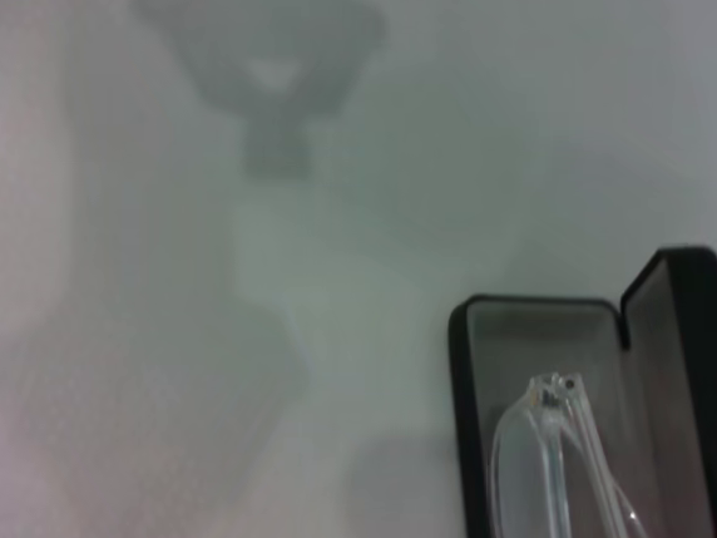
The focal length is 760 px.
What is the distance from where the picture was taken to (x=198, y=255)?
0.257 m

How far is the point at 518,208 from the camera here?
307 mm

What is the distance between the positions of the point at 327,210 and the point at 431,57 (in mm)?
87

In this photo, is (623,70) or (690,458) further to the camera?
(623,70)

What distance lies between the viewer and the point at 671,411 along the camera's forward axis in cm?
23.7

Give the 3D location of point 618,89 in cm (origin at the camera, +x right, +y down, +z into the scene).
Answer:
(11.9, -8.2, 34.6)

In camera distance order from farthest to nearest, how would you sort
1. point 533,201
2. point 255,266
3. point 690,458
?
point 533,201
point 255,266
point 690,458

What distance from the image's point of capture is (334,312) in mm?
267

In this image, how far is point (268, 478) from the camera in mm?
243

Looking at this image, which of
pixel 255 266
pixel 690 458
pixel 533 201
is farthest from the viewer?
pixel 533 201

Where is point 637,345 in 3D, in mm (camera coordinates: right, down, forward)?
(99, 27, 269)

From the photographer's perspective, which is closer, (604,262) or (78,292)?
(78,292)

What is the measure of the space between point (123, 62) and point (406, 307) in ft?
0.434

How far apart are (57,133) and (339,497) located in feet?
0.494

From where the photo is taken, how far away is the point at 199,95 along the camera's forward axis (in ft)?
0.903

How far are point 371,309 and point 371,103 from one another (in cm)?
8.4

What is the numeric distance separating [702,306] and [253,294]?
141 millimetres

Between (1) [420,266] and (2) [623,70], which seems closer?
(1) [420,266]

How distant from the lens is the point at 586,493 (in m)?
0.265

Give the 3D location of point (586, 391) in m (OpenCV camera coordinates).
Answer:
(0.084, 0.045, 0.279)

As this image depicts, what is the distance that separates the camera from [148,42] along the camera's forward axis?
27.5cm

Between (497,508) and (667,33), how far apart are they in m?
0.247

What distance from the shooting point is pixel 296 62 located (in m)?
0.293
